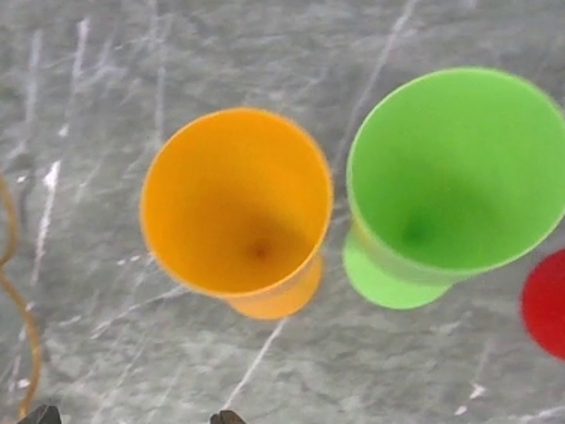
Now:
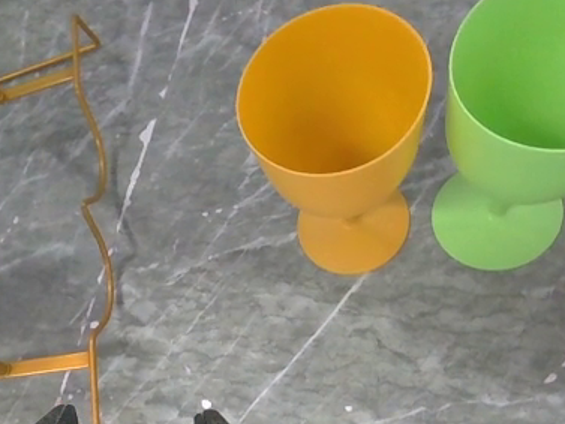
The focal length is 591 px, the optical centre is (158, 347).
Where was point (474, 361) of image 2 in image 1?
[391, 399]
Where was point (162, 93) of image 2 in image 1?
[63, 132]
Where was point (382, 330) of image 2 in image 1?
[306, 373]
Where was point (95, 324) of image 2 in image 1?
[24, 382]
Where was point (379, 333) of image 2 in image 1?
[303, 376]
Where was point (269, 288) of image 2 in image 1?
[193, 337]
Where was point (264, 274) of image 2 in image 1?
[187, 323]
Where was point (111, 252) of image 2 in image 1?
[30, 307]
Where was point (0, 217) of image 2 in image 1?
out of view
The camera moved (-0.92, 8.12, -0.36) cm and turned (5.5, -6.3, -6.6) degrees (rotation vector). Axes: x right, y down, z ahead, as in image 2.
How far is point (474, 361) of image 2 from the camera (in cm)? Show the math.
In image 1: (391, 399)
Lens distortion: small
Without the rotation = (391, 399) rotated by (-5.5, 6.3, 6.6) degrees = (463, 493)
Parallax in y = 493 - 361 = 132 px
Pixels from centre = 493 - 347 = 146 px
Depth = (focal length × move down - pixels from centre × move ahead) / parallax = (591 × 8.12 - 146 × (-0.36)) / 132 = (4798.92 - (-52.56)) / 132 = 4851.48 / 132 = 36.8 cm
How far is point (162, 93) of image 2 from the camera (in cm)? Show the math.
In image 1: (63, 132)
Lens distortion: small
Without the rotation = (63, 132) rotated by (-5.5, 6.3, 6.6) degrees = (152, 190)
Parallax in y = 190 - 93 = 97 px
Pixels from centre = 190 - 347 = -157 px
Depth = (focal length × move down - pixels from centre × move ahead) / parallax = (591 × 8.12 - (-157) × (-0.36)) / 97 = (4798.92 - 56.52) / 97 = 4742.4 / 97 = 48.9 cm
